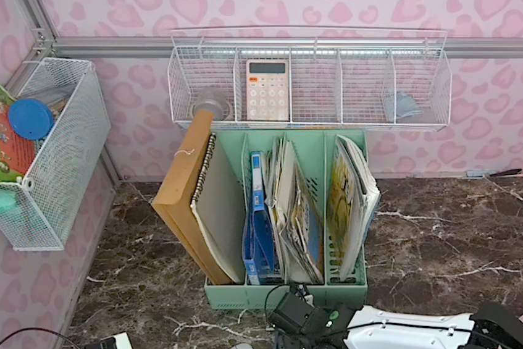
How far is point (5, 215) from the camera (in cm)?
74.7
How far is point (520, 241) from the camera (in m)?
1.098
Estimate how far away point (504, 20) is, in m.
0.952
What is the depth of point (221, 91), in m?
1.006
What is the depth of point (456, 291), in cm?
100.9
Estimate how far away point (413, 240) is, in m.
1.099
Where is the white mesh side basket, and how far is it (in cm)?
(42, 218), 75.7 cm
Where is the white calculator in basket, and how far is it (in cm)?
(267, 79), 95.3 cm
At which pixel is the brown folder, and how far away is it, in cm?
(172, 202), 73.7 cm
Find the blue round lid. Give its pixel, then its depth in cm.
(33, 120), 76.0 cm
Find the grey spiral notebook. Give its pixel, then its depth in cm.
(219, 220), 85.8 cm
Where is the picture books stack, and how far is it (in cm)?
(289, 188), 89.6 cm
